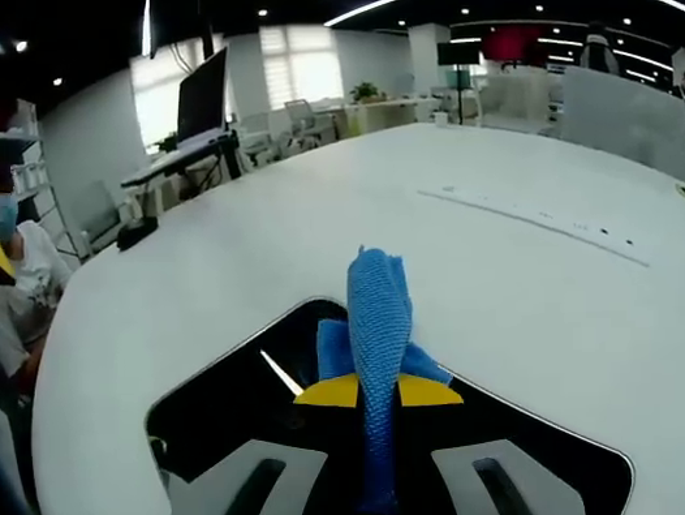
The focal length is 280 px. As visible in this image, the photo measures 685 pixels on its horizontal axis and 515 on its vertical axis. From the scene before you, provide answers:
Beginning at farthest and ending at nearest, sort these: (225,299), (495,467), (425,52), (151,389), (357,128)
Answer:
(425,52), (357,128), (225,299), (151,389), (495,467)

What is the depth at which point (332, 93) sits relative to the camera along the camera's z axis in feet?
15.49

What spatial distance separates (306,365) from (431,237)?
0.16 m

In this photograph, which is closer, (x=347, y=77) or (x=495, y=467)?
(x=495, y=467)

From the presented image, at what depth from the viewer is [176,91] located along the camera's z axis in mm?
3222

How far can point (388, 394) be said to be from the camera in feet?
0.29

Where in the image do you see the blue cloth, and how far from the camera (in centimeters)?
(378, 313), 11.4 centimeters

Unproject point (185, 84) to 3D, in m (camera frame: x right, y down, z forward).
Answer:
(-0.531, -0.561, 0.662)

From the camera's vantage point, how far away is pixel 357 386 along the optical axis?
0.09 m

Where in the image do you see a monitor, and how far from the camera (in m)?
[202,94], 0.597 m

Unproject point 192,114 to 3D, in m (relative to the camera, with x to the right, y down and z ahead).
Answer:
(-0.463, -0.425, 0.657)

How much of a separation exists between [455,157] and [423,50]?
234.91 inches

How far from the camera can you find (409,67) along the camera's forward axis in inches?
211.58

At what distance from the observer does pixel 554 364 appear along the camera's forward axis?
0.359 ft

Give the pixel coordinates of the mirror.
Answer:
(232,391)

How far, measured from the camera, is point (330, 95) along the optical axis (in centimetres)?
472.1

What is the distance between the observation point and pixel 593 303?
0.429 ft

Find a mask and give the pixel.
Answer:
(4, 218)

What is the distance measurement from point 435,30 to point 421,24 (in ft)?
1.21

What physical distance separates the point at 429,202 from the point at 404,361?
0.23 meters

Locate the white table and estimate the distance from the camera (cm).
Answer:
(558, 287), 15.4 cm
